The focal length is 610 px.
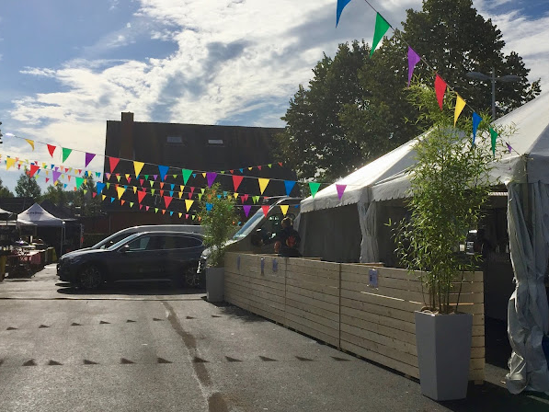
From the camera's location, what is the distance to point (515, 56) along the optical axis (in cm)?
2678

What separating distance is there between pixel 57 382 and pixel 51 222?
26.9 m

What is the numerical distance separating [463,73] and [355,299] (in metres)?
20.9

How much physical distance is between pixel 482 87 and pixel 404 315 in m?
21.3

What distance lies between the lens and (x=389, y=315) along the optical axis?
23.0ft

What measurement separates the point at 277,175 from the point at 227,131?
23.9 ft

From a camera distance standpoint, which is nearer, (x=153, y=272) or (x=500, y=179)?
(x=500, y=179)

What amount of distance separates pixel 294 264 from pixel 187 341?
7.19ft

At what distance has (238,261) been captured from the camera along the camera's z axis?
12790 millimetres

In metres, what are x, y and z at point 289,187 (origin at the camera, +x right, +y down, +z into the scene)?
(0.34, -0.44, 14.28)

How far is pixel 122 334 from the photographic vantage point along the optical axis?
9267 mm

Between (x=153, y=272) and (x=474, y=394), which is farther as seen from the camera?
(x=153, y=272)

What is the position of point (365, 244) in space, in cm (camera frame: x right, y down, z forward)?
(174, 73, 1167)

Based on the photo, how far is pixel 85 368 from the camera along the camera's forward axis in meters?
6.92

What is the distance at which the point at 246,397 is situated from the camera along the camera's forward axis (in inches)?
226

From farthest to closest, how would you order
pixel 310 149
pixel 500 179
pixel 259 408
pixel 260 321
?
pixel 310 149, pixel 260 321, pixel 500 179, pixel 259 408

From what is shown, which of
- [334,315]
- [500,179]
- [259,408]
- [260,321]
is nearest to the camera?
[259,408]

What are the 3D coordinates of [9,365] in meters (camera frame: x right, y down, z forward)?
(-3.06, 1.85, 7.02)

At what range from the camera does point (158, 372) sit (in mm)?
6718

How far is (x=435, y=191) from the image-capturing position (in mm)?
5992

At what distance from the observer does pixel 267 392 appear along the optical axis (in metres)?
5.98

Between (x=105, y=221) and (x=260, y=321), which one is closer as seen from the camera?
(x=260, y=321)

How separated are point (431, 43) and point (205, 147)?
25353mm
